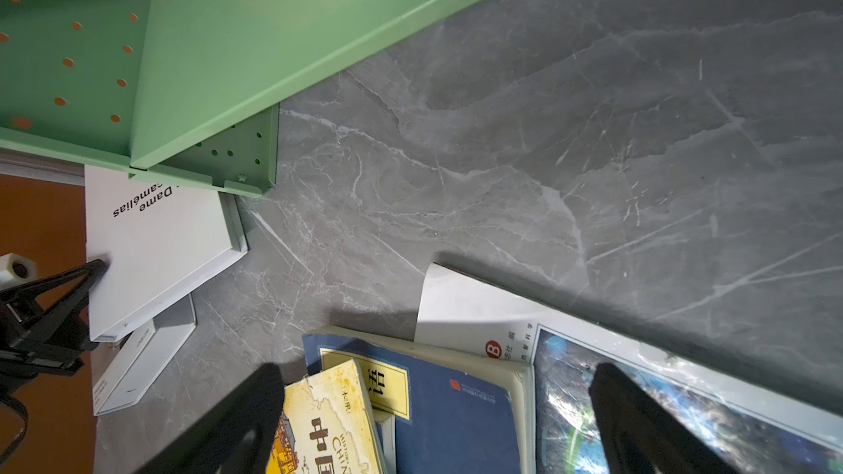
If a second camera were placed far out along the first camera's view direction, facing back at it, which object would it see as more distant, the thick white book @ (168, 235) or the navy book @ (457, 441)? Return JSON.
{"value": "the navy book"}
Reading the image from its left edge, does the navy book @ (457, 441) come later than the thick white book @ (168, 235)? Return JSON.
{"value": "yes"}
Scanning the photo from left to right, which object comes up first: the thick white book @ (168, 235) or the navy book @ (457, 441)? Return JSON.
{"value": "the thick white book"}
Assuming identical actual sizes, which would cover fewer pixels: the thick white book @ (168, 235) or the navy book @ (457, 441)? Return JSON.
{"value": "the thick white book"}
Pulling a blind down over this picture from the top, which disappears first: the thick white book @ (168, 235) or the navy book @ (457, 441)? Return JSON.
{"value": "the thick white book"}
